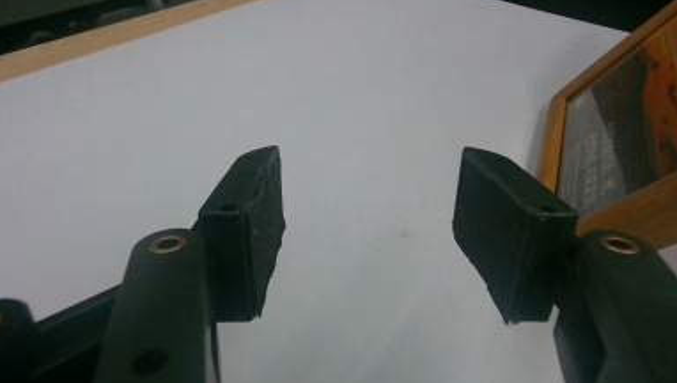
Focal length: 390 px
[request] Need the farther of pixel (541,89) and pixel (647,121) from the camera. Reply in plain English.
[reply] Between pixel (647,121) and pixel (541,89), the one that lies farther from the camera is pixel (541,89).
[request] Which of these is closer to the viewer: pixel (94,312) or pixel (112,257)? Reply in plain English.
[reply] Pixel (94,312) and pixel (112,257) differ in depth, and the closer of them is pixel (94,312).
[request] Depth-wise, pixel (259,46) or pixel (130,204): which comes first? Reply in plain English.
[reply] For pixel (259,46) versus pixel (130,204), closer to the camera is pixel (130,204).
[request] How far is pixel (94,312) away from pixel (112,257)? A rough figure will do. Reply in plain English.
[reply] The direct distance between pixel (94,312) and pixel (112,257) works out to 132 mm.
